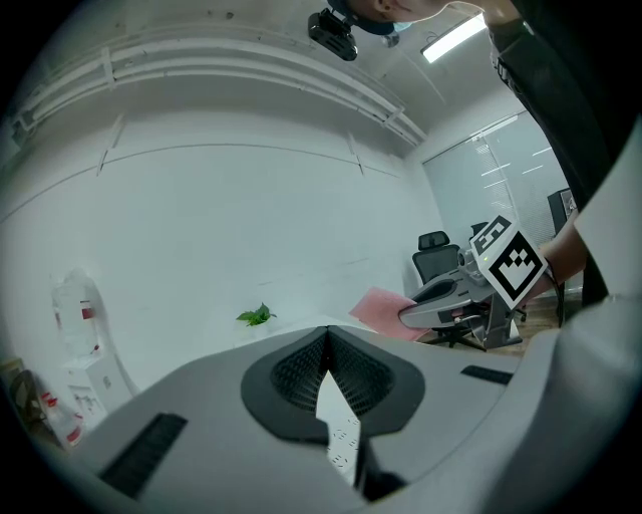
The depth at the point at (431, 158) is 198 cm.
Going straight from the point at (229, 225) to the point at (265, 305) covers 56 cm.
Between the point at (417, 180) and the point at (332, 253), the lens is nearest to the point at (332, 253).
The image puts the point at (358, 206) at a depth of 149 cm.
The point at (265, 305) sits 90 cm from the camera.
